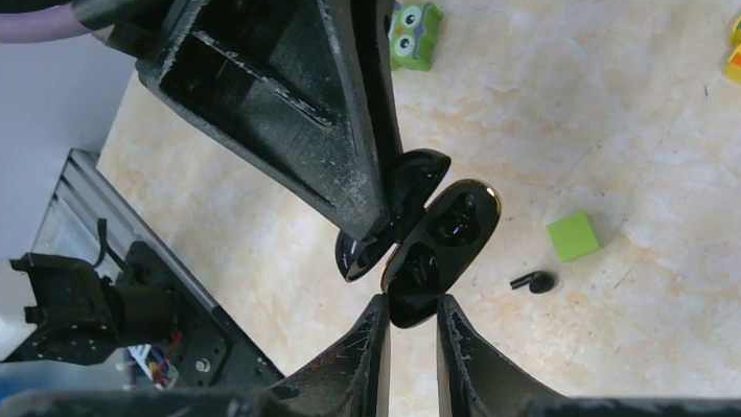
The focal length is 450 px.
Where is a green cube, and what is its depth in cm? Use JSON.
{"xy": [571, 232], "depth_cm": 28.1}
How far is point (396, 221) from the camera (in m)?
0.15
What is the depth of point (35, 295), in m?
0.35
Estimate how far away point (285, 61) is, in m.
0.14
